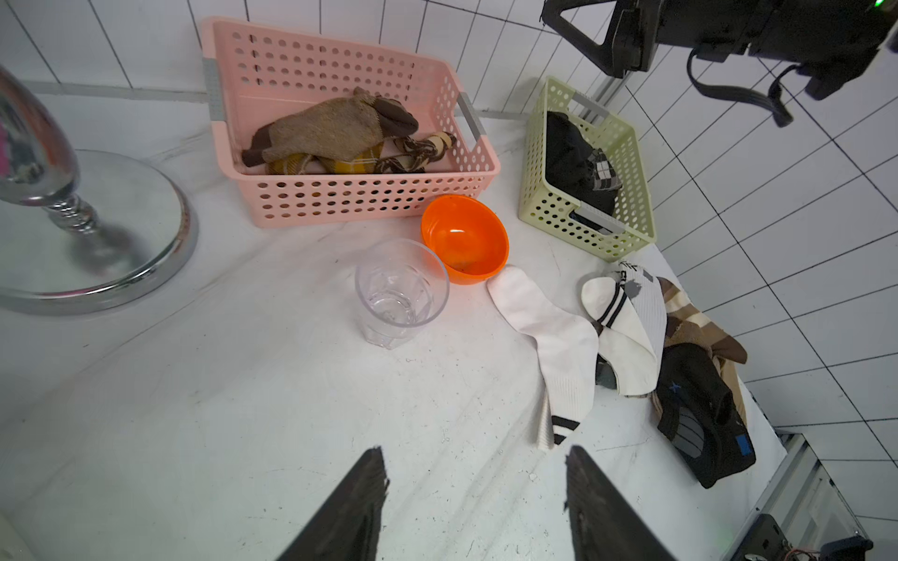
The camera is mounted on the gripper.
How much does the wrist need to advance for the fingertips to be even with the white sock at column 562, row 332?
279 millimetres
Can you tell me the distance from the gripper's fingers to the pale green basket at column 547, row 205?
416 millimetres
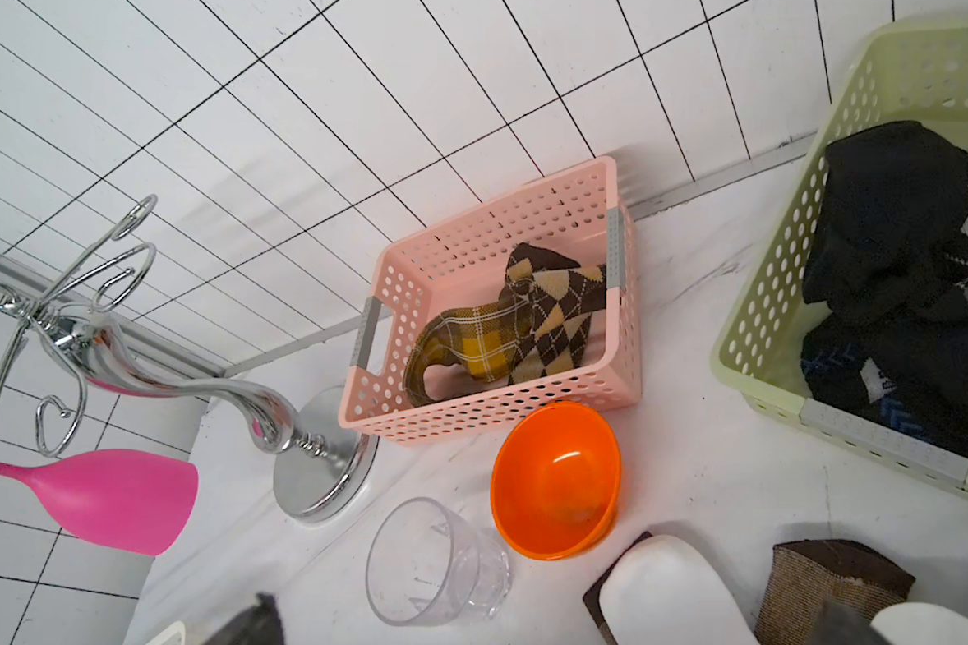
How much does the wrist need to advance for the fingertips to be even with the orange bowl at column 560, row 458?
300 millimetres
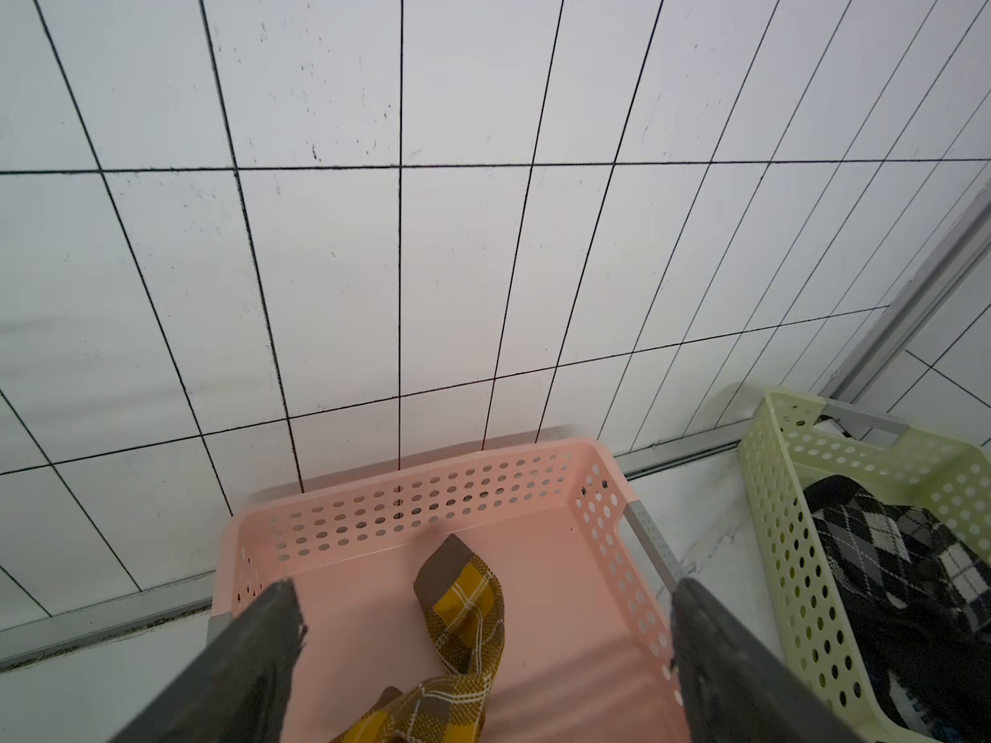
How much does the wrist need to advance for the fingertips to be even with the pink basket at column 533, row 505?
241 millimetres
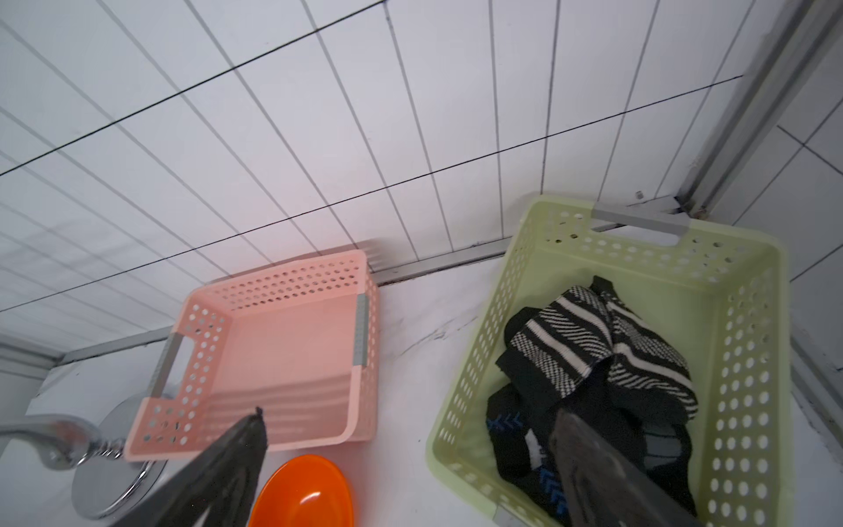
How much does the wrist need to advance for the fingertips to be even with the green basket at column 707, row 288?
206 millimetres
